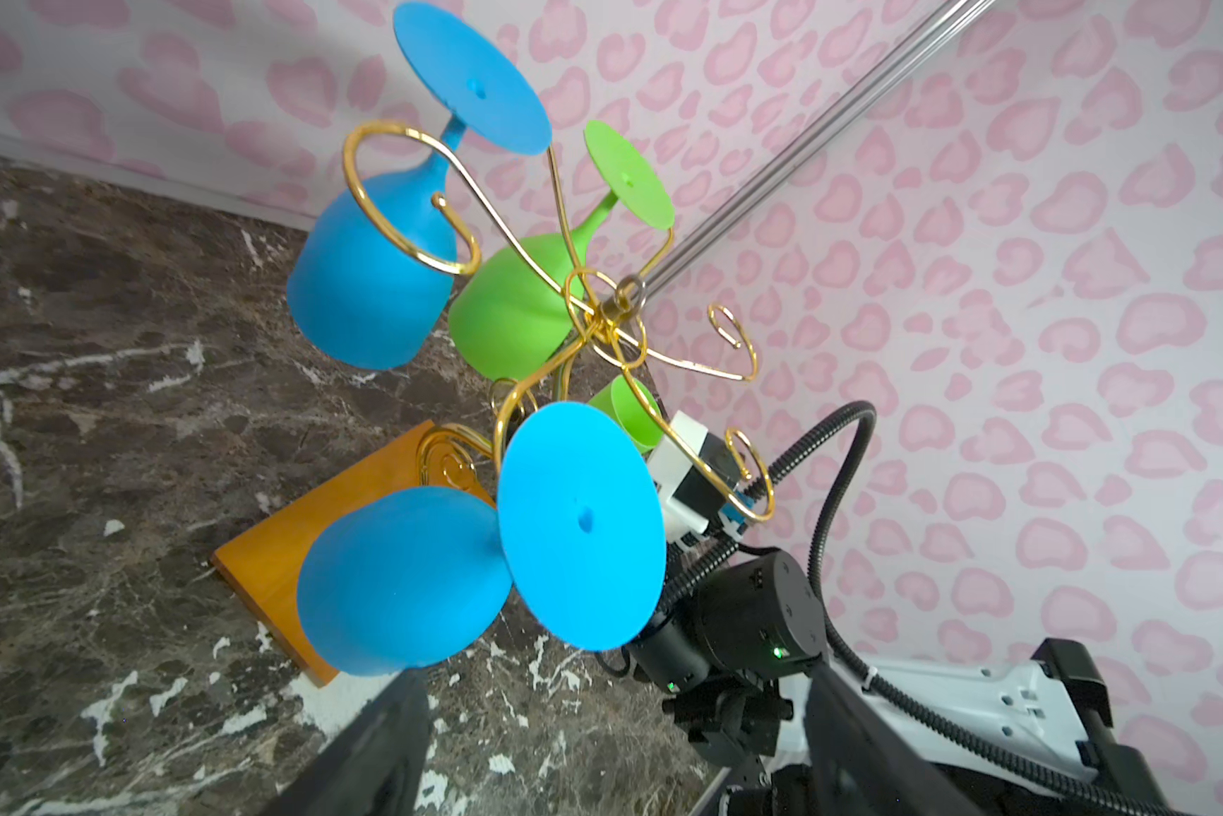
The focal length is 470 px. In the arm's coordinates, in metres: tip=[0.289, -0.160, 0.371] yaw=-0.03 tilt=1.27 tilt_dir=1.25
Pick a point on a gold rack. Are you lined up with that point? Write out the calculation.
Gold rack: pixel (605, 319)
Going straight down, the gripper lands at: (209, 802)
Error right in the picture ~ 0.034 m
Error up in the picture ~ 0.174 m
Picture right, in the arm's axes = (cos(yaw), sin(yaw)) = (cos(-0.03), sin(-0.03)) = (1.000, -0.030)
Picture up, in the arm's axes = (-sin(yaw), cos(yaw)) = (0.030, 1.000)
Move = error right * picture right + error up * picture up = 0.034 * (1.000, -0.030) + 0.174 * (0.030, 1.000) = (0.039, 0.173) m
New position = tip + move = (0.289, -0.160) + (0.039, 0.173) = (0.328, 0.013) m
Distance to move = sqrt(0.039**2 + 0.173**2) = 0.177 m
Lined up (within 0.02 m)? 0.177 >= 0.02, so no
